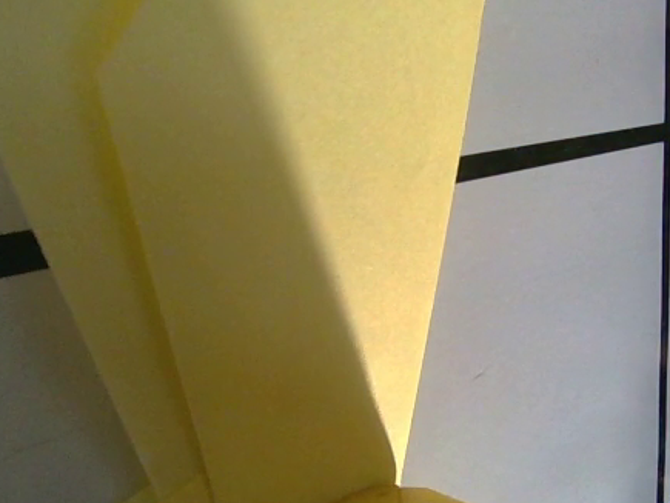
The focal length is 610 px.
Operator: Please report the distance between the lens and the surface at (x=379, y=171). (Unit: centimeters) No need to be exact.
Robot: Around 8 cm
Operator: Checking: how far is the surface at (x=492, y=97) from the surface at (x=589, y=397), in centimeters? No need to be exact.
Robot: Around 7 cm
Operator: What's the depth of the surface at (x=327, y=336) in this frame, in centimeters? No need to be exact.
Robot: Around 8 cm
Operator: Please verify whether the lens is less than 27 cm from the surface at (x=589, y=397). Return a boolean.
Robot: True
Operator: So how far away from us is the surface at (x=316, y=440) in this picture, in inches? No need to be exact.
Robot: Around 3 in
